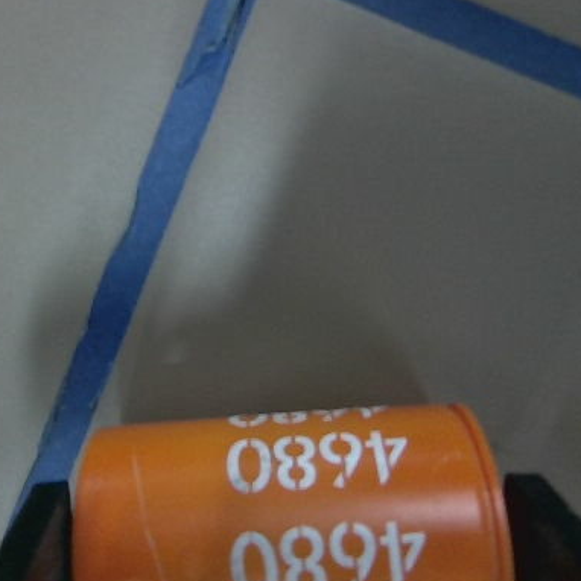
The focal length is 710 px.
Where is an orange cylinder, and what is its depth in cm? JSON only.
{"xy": [371, 504], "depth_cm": 13.0}
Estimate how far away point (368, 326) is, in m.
0.166
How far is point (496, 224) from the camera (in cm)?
16.1
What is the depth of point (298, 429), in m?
0.142
